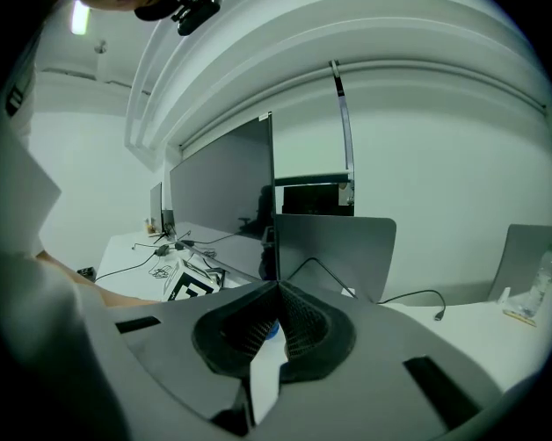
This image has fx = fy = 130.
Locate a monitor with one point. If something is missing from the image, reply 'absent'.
(x=223, y=185)

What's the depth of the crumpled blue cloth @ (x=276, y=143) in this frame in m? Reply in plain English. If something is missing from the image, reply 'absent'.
absent

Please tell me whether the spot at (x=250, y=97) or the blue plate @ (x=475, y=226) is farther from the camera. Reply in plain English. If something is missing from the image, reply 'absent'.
absent

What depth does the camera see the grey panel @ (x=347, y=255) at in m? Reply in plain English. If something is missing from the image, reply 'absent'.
0.310 m.

